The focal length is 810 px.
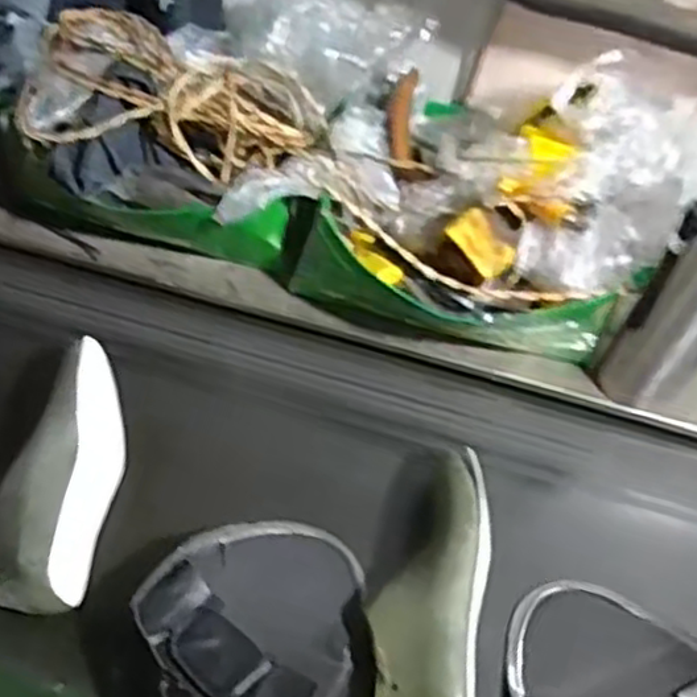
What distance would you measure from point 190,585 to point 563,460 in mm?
581

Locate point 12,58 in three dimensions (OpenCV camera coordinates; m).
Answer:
(-0.340, -0.276, 0.855)

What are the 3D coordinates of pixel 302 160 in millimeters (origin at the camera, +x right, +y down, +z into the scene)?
(-49, -163, 819)

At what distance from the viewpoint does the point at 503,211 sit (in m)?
0.83

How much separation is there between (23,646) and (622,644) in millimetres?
515

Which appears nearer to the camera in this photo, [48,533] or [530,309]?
[48,533]

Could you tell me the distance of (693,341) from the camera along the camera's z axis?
31.11 inches

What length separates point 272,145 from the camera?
0.81m

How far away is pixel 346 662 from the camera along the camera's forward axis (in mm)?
625

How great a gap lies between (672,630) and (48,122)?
2.357 ft

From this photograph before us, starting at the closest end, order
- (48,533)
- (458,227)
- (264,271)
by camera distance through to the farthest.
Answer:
(48,533), (458,227), (264,271)

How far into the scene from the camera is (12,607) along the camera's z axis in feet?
1.93

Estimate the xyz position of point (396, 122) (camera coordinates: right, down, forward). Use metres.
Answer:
(0.037, -0.198, 0.848)

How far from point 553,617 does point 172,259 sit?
51.8cm

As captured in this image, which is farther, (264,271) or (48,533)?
(264,271)

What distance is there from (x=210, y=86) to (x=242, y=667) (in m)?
0.52

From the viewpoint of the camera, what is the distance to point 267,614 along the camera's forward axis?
643 mm

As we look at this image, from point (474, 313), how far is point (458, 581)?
26.7cm

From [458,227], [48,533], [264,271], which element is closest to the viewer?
[48,533]

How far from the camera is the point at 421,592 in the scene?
63.8 cm

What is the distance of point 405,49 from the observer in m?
0.89

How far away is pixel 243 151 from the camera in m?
0.84

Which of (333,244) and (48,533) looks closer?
(48,533)
